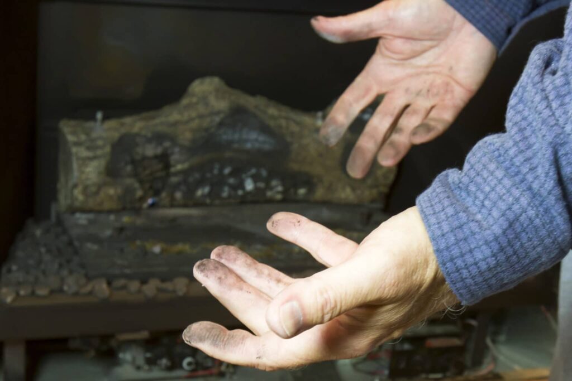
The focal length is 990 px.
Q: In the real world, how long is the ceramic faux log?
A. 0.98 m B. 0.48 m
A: B.
